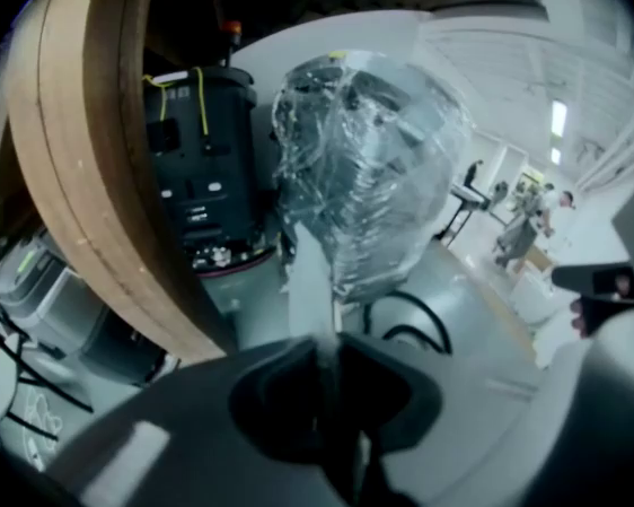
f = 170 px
**Question:** Please verify whether the lens is less than 20 cm from the spot at column 310, row 178.
A: Yes B: No
**Answer:** B: No

**Question:** Please verify whether the lens is less than 130 cm from the spot at column 301, row 212.
A: Yes B: No
**Answer:** A: Yes

**Question:** Please verify whether the lens is less than 20 cm from the spot at column 441, row 143.
A: Yes B: No
**Answer:** B: No

**Question:** Please verify whether the lens is less than 100 cm from the spot at column 458, row 198.
A: No B: Yes
**Answer:** A: No

